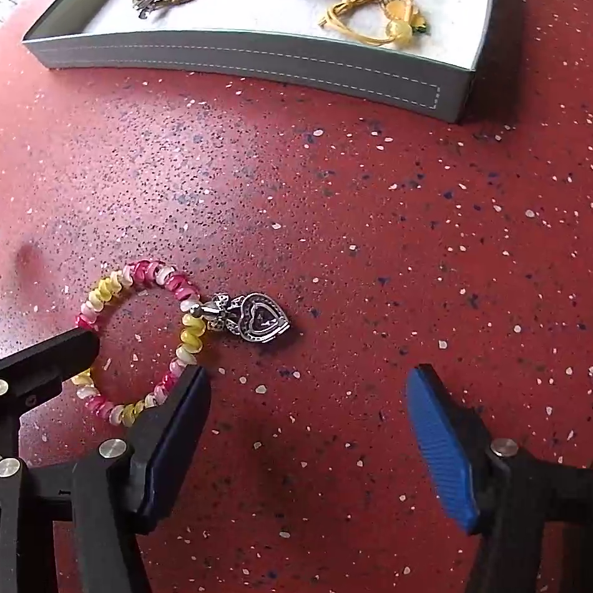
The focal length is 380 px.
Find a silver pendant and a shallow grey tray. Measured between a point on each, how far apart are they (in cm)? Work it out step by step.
Silver pendant: pixel (253, 318), depth ≈ 14.1 cm
Shallow grey tray: pixel (231, 39), depth ≈ 14.7 cm
Gap across the image ≈ 12.2 cm
Depth gap = 14.7 − 14.1 = 0.6 cm
Total distance = √(gap across the image² + depth gap²) = √(12.2² + 0.6²) = 12.2 cm
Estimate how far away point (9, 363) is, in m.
0.09
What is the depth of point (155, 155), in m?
0.17
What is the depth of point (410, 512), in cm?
12.0
